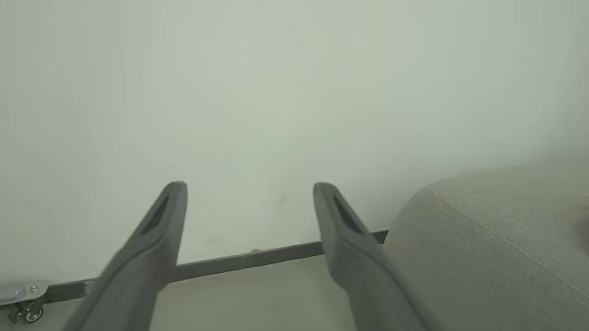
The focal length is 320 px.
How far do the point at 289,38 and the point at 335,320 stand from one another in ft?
2.073

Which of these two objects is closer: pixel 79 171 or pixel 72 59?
pixel 72 59

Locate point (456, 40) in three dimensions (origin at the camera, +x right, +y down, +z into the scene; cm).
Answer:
(37.4, -29.1, 77.8)

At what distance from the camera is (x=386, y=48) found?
0.729 metres

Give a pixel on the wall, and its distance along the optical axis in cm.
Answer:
(257, 51), 63.6 cm

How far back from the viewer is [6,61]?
0.485 meters

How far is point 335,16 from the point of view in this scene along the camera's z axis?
0.660 m

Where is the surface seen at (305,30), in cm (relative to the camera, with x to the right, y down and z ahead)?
(2.2, -27.3, 65.1)

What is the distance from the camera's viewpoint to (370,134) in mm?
821

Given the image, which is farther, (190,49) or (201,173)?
(201,173)

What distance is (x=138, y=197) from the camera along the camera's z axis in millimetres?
669

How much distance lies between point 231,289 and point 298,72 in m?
0.546

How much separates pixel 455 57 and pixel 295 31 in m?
0.409

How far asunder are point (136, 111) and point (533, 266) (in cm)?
68.8

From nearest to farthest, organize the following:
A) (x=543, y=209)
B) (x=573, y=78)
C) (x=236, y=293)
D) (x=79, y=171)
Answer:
(x=543, y=209) < (x=79, y=171) < (x=236, y=293) < (x=573, y=78)

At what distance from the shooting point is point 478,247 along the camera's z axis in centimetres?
50.7

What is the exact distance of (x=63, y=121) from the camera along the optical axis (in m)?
0.553

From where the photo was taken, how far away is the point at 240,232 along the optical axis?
808 mm
